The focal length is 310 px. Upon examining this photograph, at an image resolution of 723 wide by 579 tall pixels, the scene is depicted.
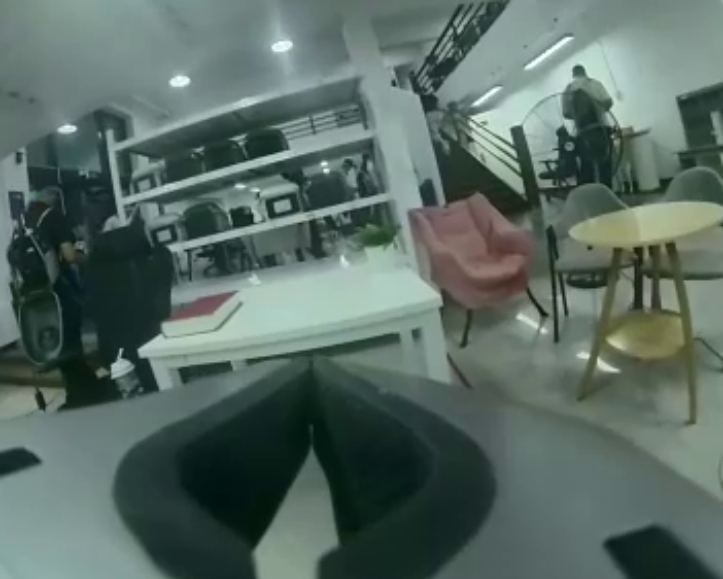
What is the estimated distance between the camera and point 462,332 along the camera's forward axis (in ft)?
10.379

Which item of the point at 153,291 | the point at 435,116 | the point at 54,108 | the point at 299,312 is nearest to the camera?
the point at 299,312

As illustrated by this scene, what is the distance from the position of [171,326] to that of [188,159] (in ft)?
6.463

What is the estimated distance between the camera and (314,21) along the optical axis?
2549 mm

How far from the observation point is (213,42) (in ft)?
7.756

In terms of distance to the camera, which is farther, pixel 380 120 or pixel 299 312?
pixel 380 120

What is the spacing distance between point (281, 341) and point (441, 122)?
6.734m

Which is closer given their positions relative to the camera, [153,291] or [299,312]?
[299,312]

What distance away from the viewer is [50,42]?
50.87 inches

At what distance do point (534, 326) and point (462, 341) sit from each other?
0.731 m

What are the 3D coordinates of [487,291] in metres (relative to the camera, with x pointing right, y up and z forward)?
(1.053, -0.042, 2.661)

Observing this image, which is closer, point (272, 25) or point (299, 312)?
point (299, 312)

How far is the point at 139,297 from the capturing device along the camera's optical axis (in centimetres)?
163.4

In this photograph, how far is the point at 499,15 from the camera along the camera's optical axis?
3967mm

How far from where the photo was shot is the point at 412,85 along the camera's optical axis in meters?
6.311

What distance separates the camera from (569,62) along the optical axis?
176.53 inches

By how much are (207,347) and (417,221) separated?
6.873ft

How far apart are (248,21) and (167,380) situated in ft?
10.473

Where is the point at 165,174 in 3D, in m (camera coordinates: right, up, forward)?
(-1.796, 1.007, 2.400)

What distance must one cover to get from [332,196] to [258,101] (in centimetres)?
112.3

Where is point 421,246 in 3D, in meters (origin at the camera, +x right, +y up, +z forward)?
(0.529, 0.366, 2.773)

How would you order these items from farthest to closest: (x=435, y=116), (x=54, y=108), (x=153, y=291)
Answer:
(x=435, y=116)
(x=54, y=108)
(x=153, y=291)

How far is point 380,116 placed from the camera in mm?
2540
